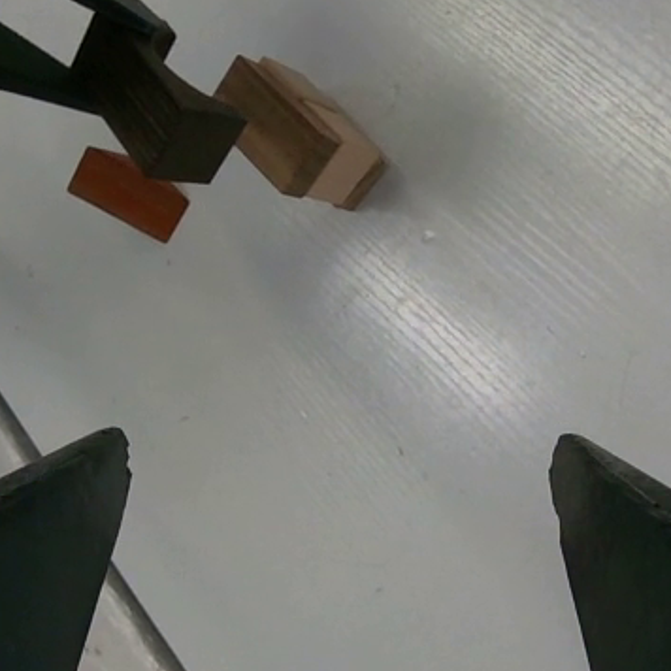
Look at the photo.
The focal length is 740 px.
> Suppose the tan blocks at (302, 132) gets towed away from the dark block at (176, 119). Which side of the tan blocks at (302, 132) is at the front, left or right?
right
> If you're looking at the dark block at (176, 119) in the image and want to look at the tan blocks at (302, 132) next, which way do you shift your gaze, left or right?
right
